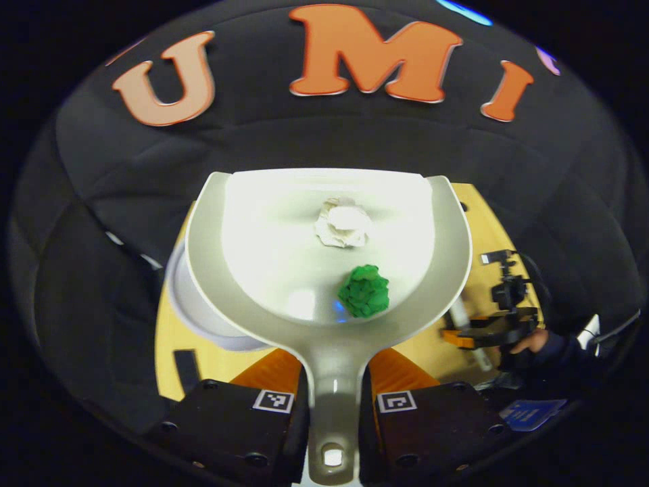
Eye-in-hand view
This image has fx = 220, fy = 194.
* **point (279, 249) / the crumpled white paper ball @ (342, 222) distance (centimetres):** 5.4
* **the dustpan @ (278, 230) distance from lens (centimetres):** 17.1
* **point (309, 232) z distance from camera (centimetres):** 17.0
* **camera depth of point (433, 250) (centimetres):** 16.2
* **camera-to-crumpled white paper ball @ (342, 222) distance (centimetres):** 15.5
